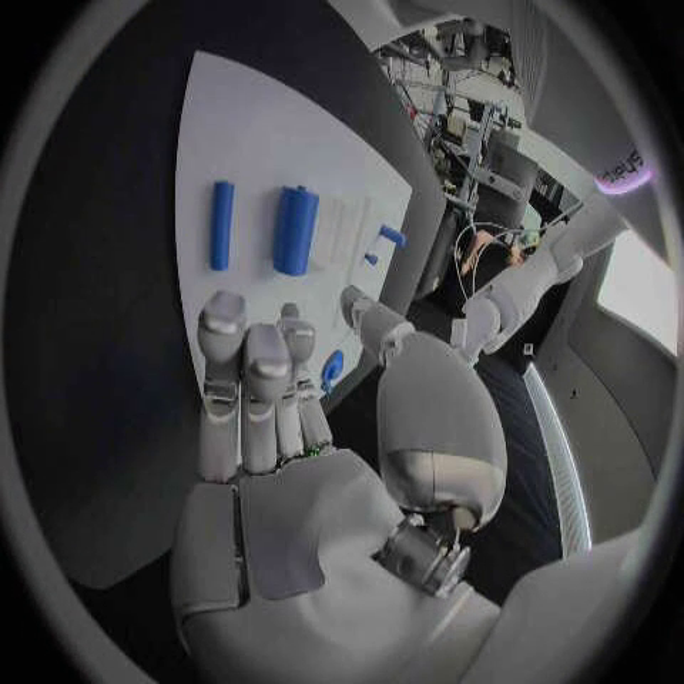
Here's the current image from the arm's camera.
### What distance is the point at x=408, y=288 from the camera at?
~65.0 centimeters

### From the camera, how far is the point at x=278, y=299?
~20.7 centimeters

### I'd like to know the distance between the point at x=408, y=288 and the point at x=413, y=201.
~30.4 centimeters

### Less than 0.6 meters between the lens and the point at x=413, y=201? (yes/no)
yes

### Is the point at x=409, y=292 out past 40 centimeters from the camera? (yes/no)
yes

